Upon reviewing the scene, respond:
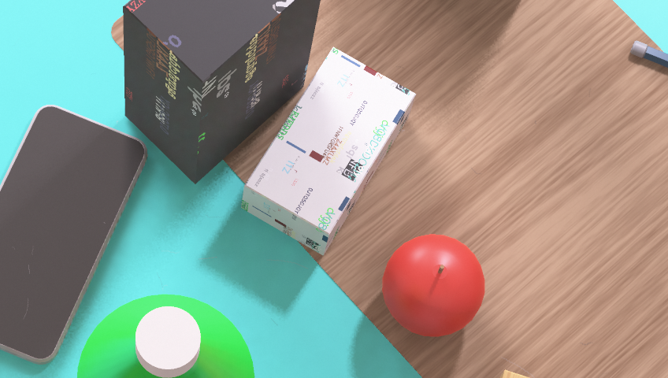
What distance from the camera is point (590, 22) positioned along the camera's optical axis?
1371 millimetres

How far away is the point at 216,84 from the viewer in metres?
1.174

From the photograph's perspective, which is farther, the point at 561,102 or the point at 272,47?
the point at 561,102

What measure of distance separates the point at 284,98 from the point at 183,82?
0.157 meters

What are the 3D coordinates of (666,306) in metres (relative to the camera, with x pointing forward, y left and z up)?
(1.310, -0.210, -0.074)

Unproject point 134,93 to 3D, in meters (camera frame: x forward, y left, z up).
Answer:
(1.268, 0.122, 0.058)

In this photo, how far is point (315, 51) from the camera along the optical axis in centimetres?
134.7

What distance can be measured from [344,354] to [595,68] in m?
0.257

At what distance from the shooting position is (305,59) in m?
1.288

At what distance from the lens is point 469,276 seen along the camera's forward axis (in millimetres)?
1249

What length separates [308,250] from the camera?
4.271 feet

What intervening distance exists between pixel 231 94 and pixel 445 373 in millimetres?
224

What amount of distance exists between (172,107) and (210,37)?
0.270 ft

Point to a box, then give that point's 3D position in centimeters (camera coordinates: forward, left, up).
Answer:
(327, 150), at (127.8, 0.4, 2.4)

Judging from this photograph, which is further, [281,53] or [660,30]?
[660,30]

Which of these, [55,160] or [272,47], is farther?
[55,160]

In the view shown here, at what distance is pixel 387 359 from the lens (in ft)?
4.211

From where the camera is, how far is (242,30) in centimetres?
116.3
